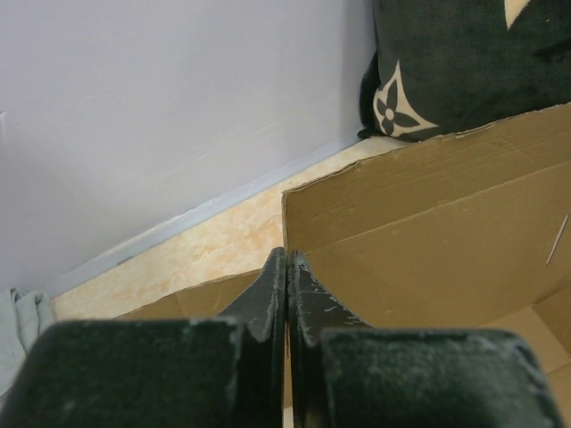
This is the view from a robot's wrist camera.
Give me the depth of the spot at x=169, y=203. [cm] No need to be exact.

~58 cm.

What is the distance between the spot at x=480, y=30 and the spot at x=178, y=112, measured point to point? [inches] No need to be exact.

~16 in.

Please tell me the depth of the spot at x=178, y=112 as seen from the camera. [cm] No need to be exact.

~50 cm.

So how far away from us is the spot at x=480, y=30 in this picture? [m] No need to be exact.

~0.42 m.

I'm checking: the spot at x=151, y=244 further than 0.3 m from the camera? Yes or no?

Yes.

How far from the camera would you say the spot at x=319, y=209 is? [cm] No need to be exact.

~19 cm.

